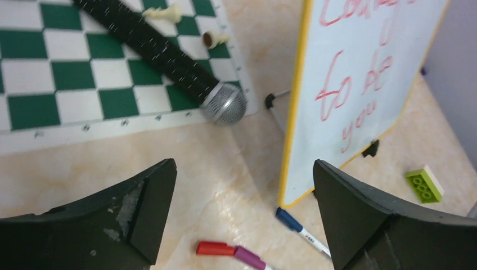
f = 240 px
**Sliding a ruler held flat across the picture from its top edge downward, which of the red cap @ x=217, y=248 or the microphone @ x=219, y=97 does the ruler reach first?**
the microphone

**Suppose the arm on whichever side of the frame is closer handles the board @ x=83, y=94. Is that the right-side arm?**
no

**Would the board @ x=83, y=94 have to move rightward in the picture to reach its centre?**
yes

